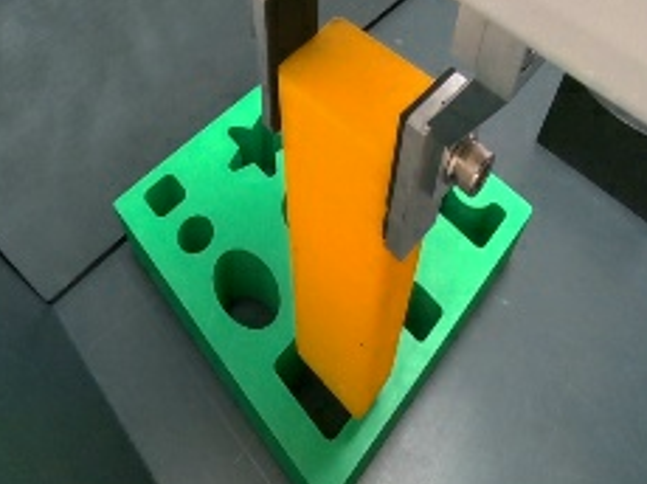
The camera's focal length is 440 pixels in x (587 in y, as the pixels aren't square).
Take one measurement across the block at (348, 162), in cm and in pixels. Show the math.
Actual span ≈ 15.3 cm
Edges: (331, 390), (359, 28)
Apparent span = √((359 − 331)² + (390 − 28)²) = 363 px
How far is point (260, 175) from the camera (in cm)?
34.8
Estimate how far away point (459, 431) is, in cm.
31.2
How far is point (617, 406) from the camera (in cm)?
32.1
